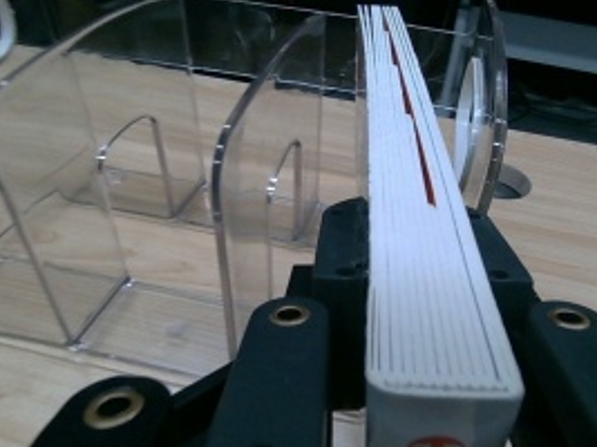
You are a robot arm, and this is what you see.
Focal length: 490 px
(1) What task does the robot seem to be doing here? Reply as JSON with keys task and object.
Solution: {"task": "likely placing into or removing from a clear divided organizer", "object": "white ridged book-like item"}
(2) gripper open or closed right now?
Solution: Closed on an object
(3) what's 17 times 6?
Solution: 102
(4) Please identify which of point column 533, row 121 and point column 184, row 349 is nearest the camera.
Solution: Point column 184, row 349.
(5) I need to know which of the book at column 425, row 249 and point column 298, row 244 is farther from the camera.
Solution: Point column 298, row 244.
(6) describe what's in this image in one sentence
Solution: A black robot gripper holds a white, ridged, book-like object near a clear acrylic divided organizer on a light wood table.
